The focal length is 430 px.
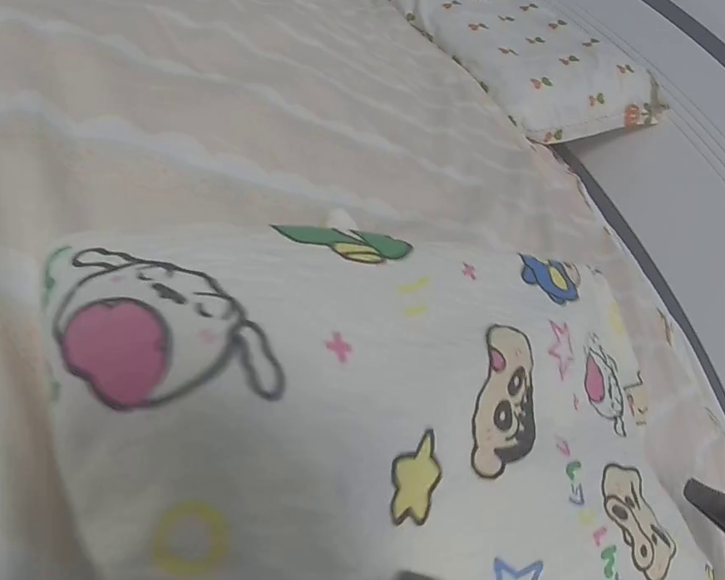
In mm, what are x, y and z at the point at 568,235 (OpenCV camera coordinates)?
(243, -68, 505)

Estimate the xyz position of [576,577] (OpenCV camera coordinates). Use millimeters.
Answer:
(68, 81, 107)

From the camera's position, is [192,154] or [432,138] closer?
[192,154]

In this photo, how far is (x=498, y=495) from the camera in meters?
0.110

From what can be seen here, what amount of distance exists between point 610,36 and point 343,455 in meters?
1.235

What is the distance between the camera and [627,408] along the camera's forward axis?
20.6 cm

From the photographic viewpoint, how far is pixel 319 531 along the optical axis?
0.242 ft

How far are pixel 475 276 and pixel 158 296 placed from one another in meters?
0.113

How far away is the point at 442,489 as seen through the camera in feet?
0.326

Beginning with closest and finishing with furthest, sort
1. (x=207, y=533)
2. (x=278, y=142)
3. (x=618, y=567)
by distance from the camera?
(x=207, y=533)
(x=618, y=567)
(x=278, y=142)

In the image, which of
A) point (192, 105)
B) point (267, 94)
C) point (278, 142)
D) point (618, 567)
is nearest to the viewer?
point (618, 567)

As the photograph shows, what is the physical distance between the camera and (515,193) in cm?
45.1

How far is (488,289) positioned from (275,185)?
0.102 meters

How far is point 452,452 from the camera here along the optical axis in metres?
0.107

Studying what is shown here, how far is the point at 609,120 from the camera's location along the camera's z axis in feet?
2.707

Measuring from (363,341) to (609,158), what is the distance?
3.442 ft

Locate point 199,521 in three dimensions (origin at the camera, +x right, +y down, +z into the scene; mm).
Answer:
(-27, 40, 64)

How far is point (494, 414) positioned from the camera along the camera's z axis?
0.408 ft

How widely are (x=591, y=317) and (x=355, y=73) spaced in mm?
297

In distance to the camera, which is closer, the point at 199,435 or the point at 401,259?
the point at 199,435

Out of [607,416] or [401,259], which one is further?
[607,416]

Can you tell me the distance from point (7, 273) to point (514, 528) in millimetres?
156

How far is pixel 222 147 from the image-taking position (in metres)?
0.187
